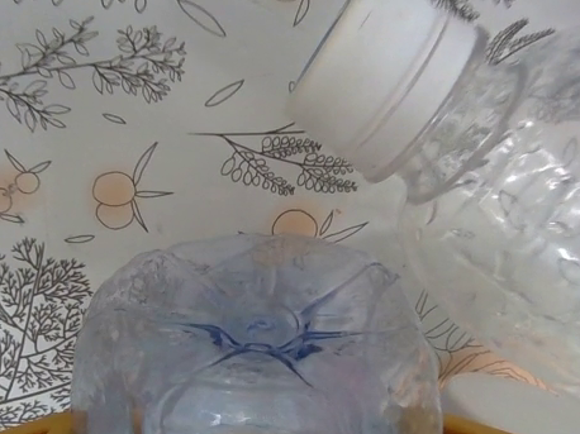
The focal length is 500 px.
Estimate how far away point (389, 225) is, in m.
0.130
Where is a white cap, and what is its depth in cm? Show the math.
Position in the image: (394, 55)
Endpoints: (324, 39), (435, 112)
Span in pixels = sqrt((435 - 324)^2 + (112 - 39)^2) = 133 px
True span ≈ 2.2 cm
Depth = focal length * true span / span in pixels = 500 * 2.2 / 133 = 8.3 cm
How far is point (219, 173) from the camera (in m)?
0.128
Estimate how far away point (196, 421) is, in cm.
6.8
